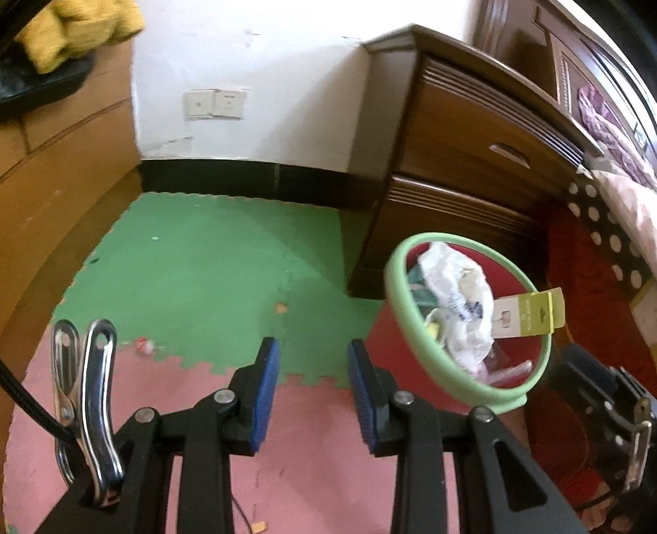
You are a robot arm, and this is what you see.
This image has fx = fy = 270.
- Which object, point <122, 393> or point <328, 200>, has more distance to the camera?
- Point <328, 200>.
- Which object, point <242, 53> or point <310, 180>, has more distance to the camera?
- Point <310, 180>.
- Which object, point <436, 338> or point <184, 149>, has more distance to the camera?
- Point <184, 149>.
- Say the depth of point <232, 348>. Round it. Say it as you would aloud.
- Forty-four centimetres.
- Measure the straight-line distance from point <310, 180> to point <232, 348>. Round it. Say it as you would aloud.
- Fifty-three centimetres.
